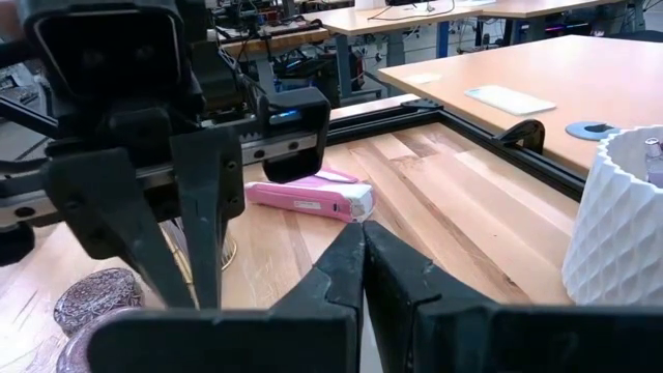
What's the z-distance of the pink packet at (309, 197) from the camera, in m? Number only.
0.382

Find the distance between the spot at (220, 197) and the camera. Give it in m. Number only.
0.150

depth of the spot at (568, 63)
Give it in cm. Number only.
76.3

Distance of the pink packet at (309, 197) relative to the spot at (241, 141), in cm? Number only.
21.4

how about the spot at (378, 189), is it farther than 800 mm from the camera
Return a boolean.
False

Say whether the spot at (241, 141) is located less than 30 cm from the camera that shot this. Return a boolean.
True

